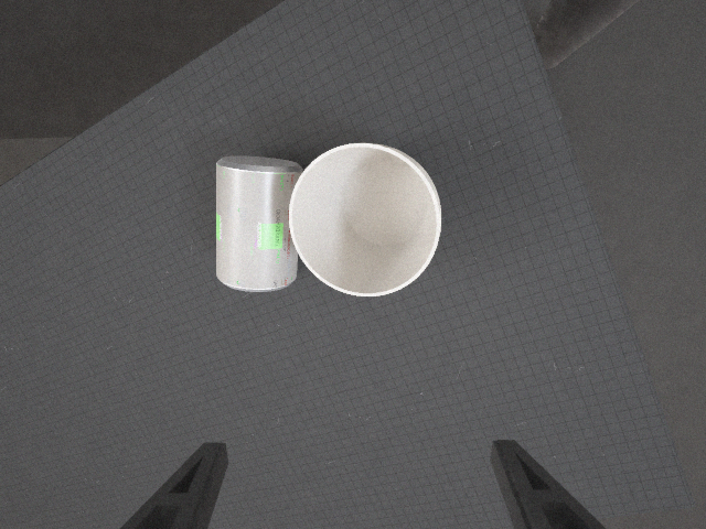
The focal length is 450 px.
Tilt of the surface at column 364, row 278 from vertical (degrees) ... 7
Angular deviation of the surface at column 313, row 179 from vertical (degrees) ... 5
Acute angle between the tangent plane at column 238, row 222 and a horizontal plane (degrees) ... 0
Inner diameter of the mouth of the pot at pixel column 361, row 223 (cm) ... 10.9
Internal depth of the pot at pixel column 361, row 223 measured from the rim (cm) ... 8.7
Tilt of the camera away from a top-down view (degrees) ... 23
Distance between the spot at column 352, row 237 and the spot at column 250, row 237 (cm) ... 9.4
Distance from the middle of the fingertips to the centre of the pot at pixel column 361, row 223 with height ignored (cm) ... 5.6
